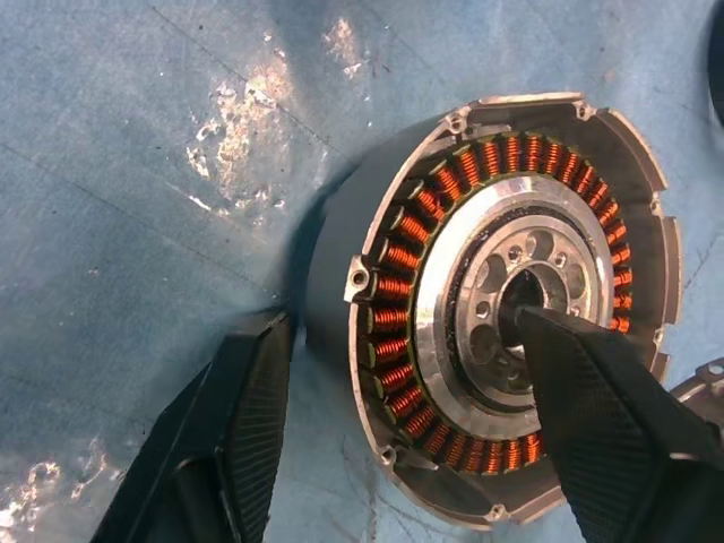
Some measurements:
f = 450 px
Find the distance between the spot at <382, 393> and the camera. (in centimeters)
9 centimetres
Distance, the spot at <382, 393> to the spot at <462, 224> in centimeters?
4 centimetres
Let me know the depth of the spot at <561, 269>. (in centimeters)
11 centimetres
Estimate the distance that separates the spot at <561, 269> and the spot at <471, 267>. (in centimeters)
3 centimetres
Camera distance of the spot at <471, 267> in centimeters?
10 centimetres
Estimate how far from the lens the spot at <462, 224> is. (in centimeters)
10 centimetres
If I'm looking through this camera, how far away is the spot at <553, 439> in centimeters?
9 centimetres
